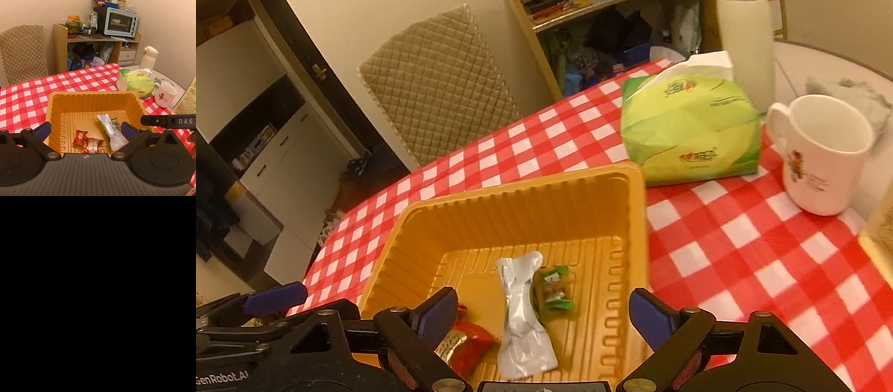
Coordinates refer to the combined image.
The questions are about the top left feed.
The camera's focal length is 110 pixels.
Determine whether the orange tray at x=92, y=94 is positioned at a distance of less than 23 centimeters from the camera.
No
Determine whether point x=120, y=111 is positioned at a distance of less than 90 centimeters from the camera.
Yes
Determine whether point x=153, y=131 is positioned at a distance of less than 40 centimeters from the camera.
Yes
